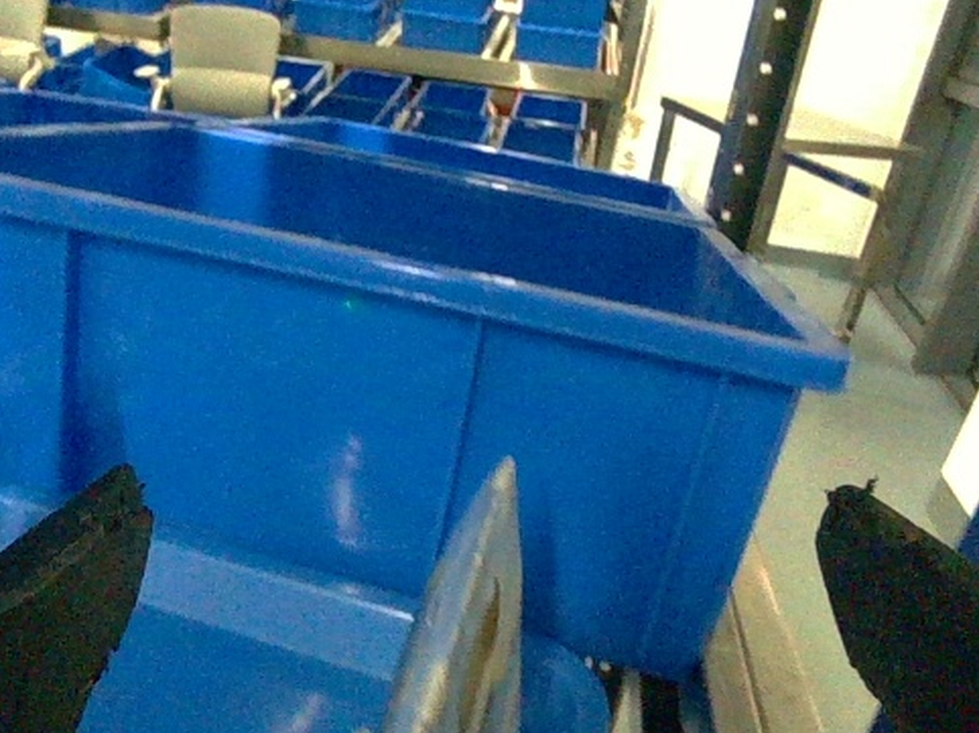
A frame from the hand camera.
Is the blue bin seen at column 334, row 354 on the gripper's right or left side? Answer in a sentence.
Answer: The side of the gripper that the blue bin seen at column 334, row 354 is on is the left.
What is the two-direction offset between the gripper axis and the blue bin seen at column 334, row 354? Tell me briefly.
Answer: Shift 4.6 centimeters left and 12.4 centimeters down.
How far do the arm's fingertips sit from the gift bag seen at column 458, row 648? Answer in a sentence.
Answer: The Euclidean distance from the gripper fingertips to the gift bag seen at column 458, row 648 is 8.4 centimeters.
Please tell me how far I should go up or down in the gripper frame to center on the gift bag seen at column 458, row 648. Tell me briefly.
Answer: Go 7.6 centimeters down.
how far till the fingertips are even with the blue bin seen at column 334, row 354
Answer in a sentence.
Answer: The forward offset of the blue bin seen at column 334, row 354 from the gripper's fingertips along the gripper's axis is 21.7 centimeters.
